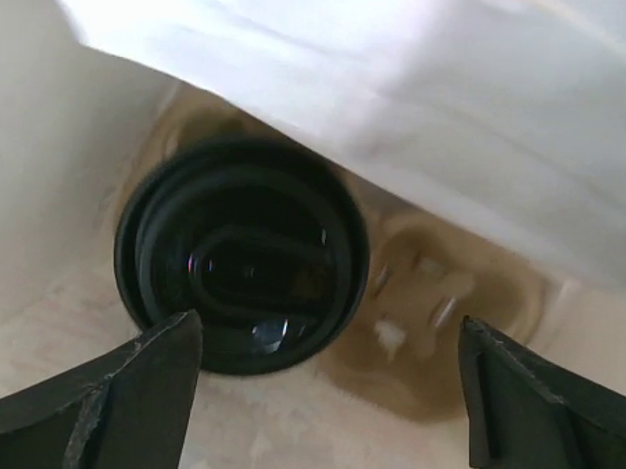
Operator: I'd like the distance from the camera to pixel (172, 408).
(A) 6.2 cm
(B) 12.4 cm
(C) 3.1 cm
Robot: B
Operator: Find the distance between pixel (171, 414) and pixel (102, 380).
(A) 6.4 cm
(B) 12.0 cm
(C) 3.5 cm
Robot: C
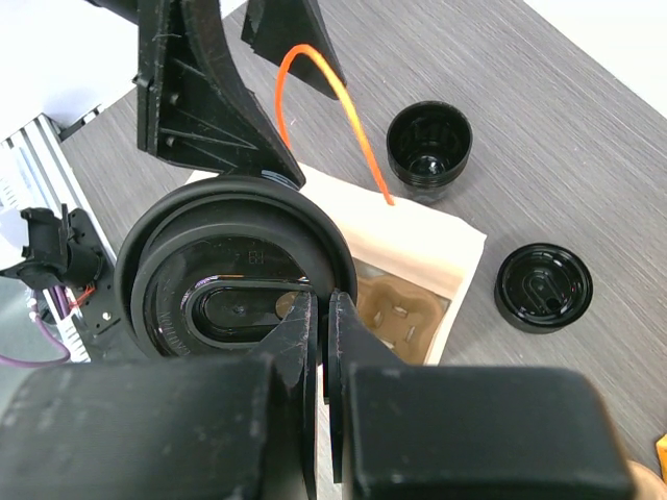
Operator: I'd like the distance from the camera to pixel (418, 357).
(A) 49.5 cm
(B) 106.1 cm
Robot: A
Operator: Find the distance between pixel (40, 126) and pixel (418, 357).
(A) 73.2 cm
(B) 6.9 cm
(C) 15.2 cm
(D) 33.4 cm
Robot: A
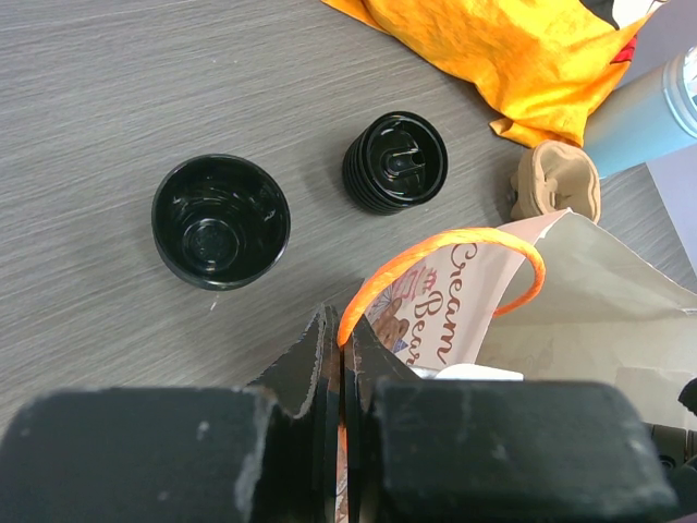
Operator: I'd like the distance from the camera to pixel (43, 134).
(A) 74.4 cm
(B) 35.6 cm
(C) 17.1 cm
Robot: B
Operator: Find the distance between pixel (24, 256) and pixel (43, 134).
(A) 7.0 cm
(B) 10.5 cm
Robot: B
